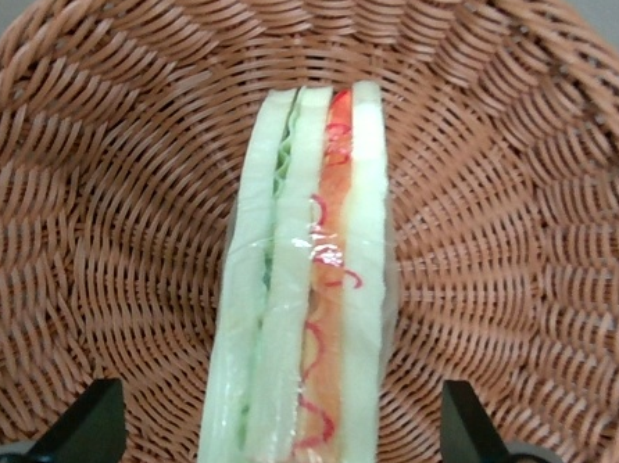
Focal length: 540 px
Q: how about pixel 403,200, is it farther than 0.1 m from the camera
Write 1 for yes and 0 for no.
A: 1
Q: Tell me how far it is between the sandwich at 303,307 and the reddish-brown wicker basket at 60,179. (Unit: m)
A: About 0.138 m
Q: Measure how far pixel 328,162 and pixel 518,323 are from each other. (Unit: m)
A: About 0.129 m
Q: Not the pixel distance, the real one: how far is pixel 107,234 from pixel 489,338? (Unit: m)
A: About 0.180 m
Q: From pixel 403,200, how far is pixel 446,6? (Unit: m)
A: About 0.081 m
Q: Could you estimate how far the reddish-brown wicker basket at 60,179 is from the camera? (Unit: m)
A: About 0.233 m
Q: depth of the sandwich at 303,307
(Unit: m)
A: About 0.154 m
